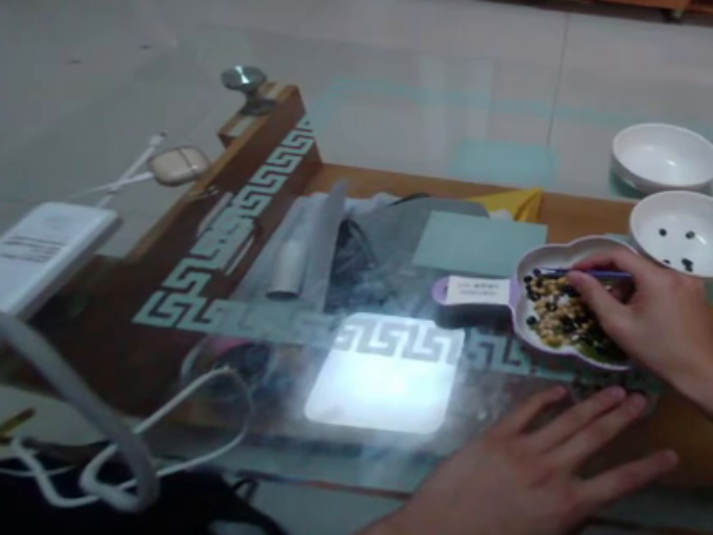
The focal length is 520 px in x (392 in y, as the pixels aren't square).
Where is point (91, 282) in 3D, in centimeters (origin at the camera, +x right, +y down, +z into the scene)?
(-24.9, 0.7, 65.9)

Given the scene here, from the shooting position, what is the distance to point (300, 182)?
3.317 ft

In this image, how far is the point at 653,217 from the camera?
1.522 feet

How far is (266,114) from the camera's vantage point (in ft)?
2.513

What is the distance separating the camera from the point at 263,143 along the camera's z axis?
785 mm

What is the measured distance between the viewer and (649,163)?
1.674 ft

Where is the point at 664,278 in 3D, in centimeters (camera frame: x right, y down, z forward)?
(21.2, 2.0, 34.6)

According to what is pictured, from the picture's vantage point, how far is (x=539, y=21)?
5.137ft

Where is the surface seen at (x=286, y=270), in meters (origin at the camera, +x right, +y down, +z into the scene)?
(-0.097, -0.001, 0.903)

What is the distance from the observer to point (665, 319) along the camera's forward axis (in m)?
0.347

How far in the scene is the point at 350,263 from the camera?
79.6 centimetres

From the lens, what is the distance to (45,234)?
55.6 centimetres
